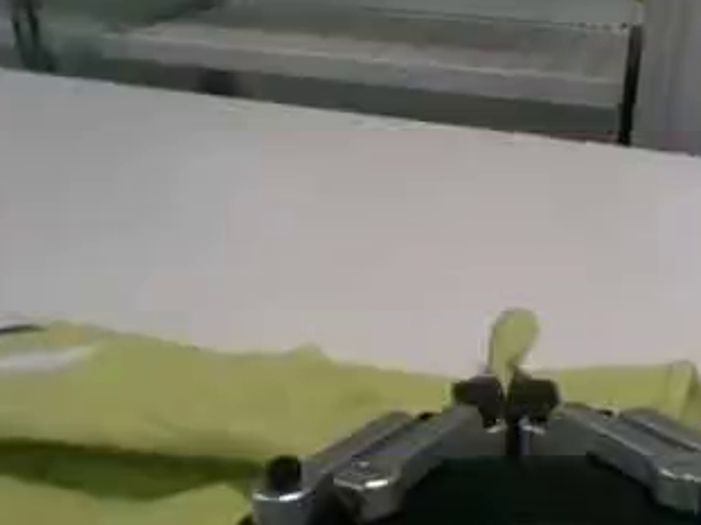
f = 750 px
How far away does the lime yellow-green T-shirt located at (30, 463) sit from the point where this was shot, in centimetres?
Roughly 30.4 cm

Along the viewing direction, how far away is pixel (598, 375), in centimetres?
Roughly 31.2 cm

which of pixel (77, 221) and pixel (120, 127) does the camera see from farther away
Pixel (120, 127)

Which of pixel (499, 230) and pixel (336, 176) is at the front, depth-wise?
Pixel (499, 230)

Depth to pixel (623, 246), please. Use centimetres.
Roughly 42.9 cm

